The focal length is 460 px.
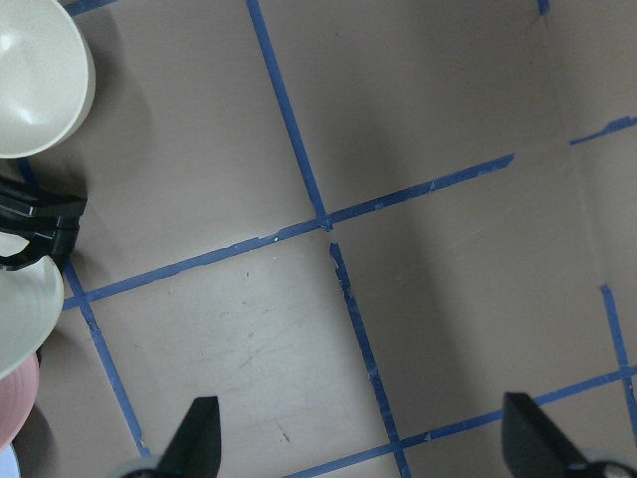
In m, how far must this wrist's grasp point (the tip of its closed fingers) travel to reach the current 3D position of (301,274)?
0.28

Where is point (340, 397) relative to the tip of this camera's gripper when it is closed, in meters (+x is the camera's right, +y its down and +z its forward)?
(0.006, 0.100, 0.295)

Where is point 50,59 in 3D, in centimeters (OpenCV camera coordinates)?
(-23.3, -15.3, 39.1)

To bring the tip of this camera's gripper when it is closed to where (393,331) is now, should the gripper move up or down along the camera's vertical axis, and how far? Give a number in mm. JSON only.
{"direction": "down", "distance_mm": 32}

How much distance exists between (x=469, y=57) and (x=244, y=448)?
0.43m

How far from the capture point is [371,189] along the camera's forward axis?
1.404 feet

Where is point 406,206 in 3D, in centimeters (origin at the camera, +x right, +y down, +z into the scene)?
(7.8, -3.0, 43.1)

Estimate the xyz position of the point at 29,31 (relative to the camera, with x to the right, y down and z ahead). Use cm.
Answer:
(-24.9, -17.6, 38.9)

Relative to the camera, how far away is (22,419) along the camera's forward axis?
40.6 centimetres

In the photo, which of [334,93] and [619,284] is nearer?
[334,93]

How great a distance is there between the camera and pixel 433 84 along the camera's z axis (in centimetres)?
41.7

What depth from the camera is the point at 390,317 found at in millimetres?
446

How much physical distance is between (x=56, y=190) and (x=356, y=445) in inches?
14.83

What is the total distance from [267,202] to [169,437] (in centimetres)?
25.3

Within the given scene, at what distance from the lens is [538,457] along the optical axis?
0.12m

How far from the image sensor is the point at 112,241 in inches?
16.74

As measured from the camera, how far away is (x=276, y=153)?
1.379 ft

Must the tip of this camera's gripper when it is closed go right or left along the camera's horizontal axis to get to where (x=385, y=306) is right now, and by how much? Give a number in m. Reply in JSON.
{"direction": "right", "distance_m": 0.049}

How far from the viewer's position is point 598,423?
470 mm

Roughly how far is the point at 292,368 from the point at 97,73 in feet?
1.06

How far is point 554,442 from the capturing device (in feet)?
0.38

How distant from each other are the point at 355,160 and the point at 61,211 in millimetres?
257

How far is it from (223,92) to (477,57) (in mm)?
230
